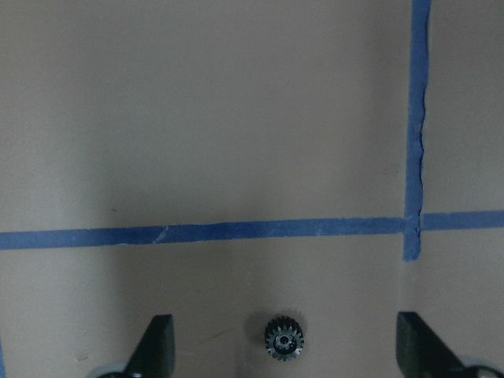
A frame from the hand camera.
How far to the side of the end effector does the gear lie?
5 mm to the right
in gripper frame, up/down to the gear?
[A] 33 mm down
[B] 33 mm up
[A] 33 mm down
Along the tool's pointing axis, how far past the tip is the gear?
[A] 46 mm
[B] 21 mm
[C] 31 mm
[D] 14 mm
[A] 46 mm
